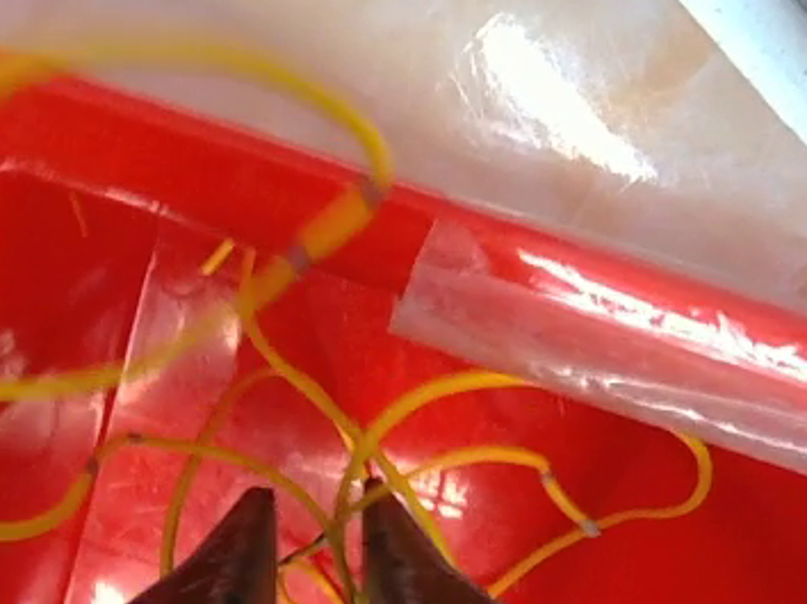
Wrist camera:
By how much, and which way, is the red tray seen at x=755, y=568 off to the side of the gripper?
0.060 metres right, approximately.
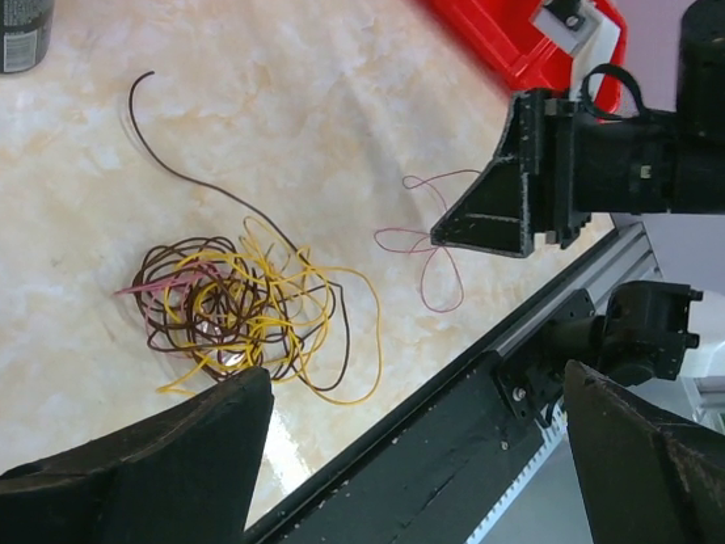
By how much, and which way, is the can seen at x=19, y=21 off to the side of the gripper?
0.191 metres left, approximately.
